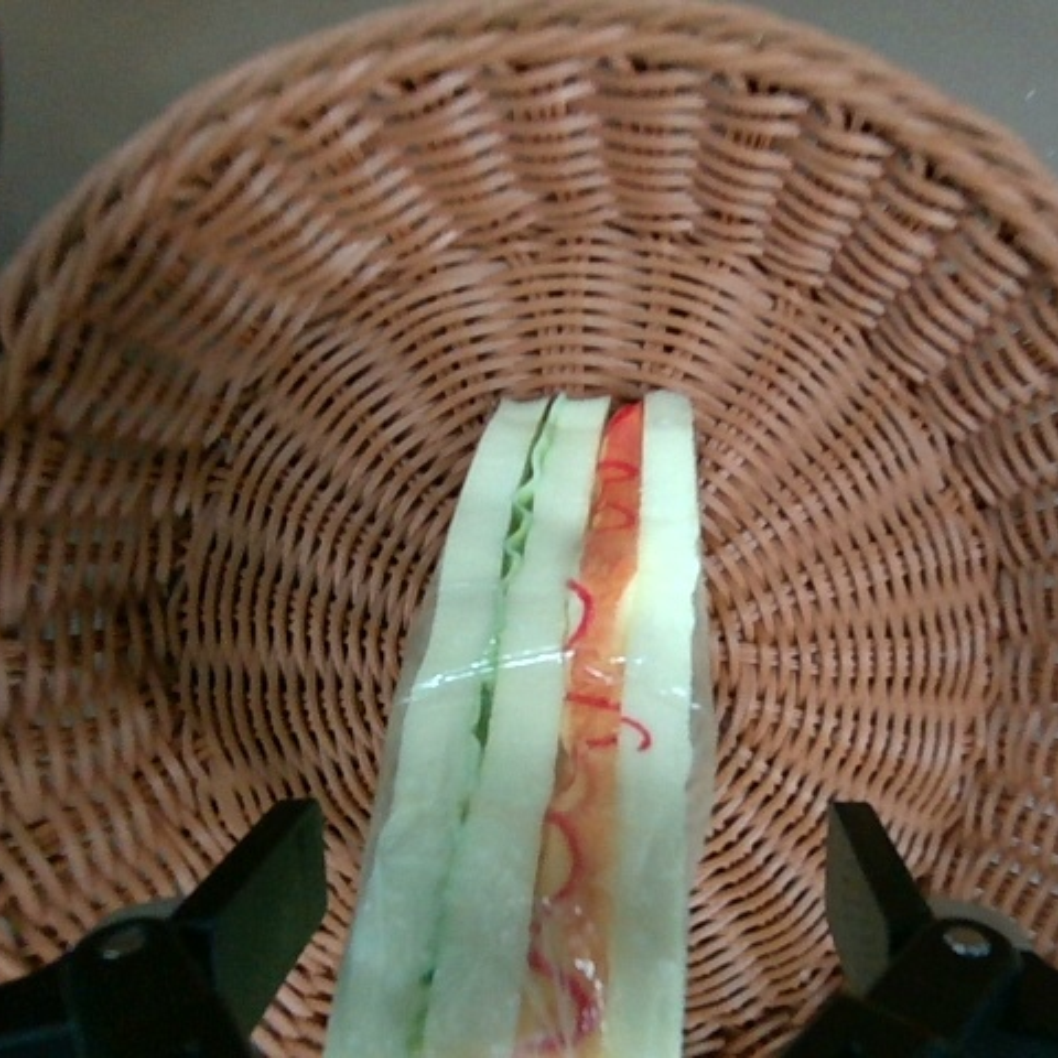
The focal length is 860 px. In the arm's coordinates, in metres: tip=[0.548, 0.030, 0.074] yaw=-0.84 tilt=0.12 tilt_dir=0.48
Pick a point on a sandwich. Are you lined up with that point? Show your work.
Sandwich: pixel (560, 726)
Going straight down, the gripper lands at: (581, 814)
Error right in the picture ≈ -0.002 m
Error up in the picture ≈ 0.023 m
Picture right, in the arm's axes = (cos(yaw), sin(yaw)) = (cos(-0.84), sin(-0.84)) = (0.667, -0.745)
Picture up, in the arm's axes = (-sin(yaw), cos(yaw)) = (0.745, 0.667)
Move = error right * picture right + error up * picture up = -0.002 * (0.667, -0.745) + 0.023 * (0.745, 0.667) = (0.016, 0.017) m
New position = tip + move = (0.548, 0.030) + (0.016, 0.017) = (0.564, 0.047) m
Distance to move = sqrt(0.016^2 + 0.017^2) = 0.023 m
Lined up (within 0.02 m)? 0.023 >= 0.02, so no
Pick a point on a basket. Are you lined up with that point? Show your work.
Basket: pixel (995, 439)
Going straight down, the gripper lands at: (581, 814)
Error right in the picture ≈ 0.101 m
Error up in the picture ≈ 0.074 m
Picture right, in the arm's axes = (cos(yaw), sin(yaw)) = (cos(-0.84), sin(-0.84)) = (0.667, -0.745)
Picture up, in the arm's axes = (-sin(yaw), cos(yaw)) = (0.745, 0.667)
Move = error right * picture right + error up * picture up = 0.101 * (0.667, -0.745) + 0.074 * (0.745, 0.667) = (0.122, -0.026) m
New position = tip + move = (0.548, 0.030) + (0.122, -0.026) = (0.670, 0.004) m
Distance to move = sqrt(0.122^2 + (-0.026)^2) = 0.125 m
Lined up (within 0.02 m)? 0.125 >= 0.02, so no
